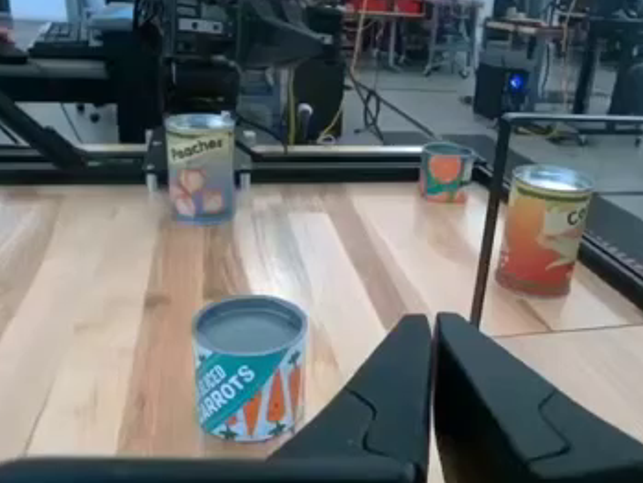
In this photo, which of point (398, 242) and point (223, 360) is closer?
point (223, 360)

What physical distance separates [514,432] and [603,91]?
4815mm

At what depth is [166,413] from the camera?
34.6 cm

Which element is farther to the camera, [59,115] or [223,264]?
[59,115]

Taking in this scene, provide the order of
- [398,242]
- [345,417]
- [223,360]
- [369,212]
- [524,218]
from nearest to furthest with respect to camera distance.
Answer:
[345,417], [223,360], [524,218], [398,242], [369,212]

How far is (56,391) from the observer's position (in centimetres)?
36.3

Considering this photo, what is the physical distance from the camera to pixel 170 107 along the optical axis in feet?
2.288

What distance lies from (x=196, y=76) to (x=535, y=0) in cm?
430.2

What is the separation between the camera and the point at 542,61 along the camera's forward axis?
4310 millimetres

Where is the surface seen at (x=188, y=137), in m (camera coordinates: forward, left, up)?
(0.566, 0.120, 0.096)

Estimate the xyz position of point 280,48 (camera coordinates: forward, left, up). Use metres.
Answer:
(0.545, 0.035, 0.173)

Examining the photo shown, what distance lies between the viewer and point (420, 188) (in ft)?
2.323

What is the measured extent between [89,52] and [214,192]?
61.5 cm

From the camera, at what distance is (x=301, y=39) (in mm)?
541

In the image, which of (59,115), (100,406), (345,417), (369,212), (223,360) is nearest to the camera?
(345,417)

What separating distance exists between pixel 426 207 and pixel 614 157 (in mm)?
3701

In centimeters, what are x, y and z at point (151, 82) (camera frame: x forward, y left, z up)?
(105.8, 28.7, 27.3)

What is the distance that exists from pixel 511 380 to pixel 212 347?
9.92 inches

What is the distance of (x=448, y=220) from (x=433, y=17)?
4.144 meters

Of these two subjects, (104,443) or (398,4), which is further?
(398,4)

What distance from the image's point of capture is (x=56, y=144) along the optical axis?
68.2cm

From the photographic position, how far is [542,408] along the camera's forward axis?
2.67 inches

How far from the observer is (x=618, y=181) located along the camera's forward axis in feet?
11.132
